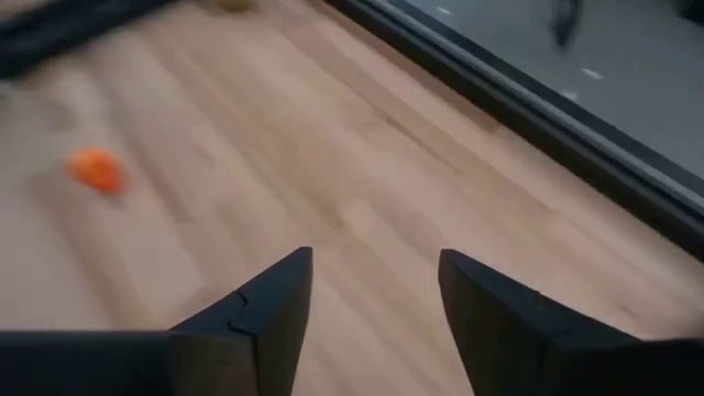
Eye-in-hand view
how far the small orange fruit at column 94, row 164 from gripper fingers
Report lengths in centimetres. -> roughly 25.9 centimeters
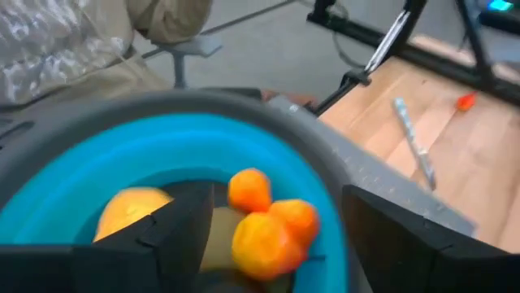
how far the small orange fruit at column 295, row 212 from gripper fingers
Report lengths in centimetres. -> roughly 4.7 centimeters
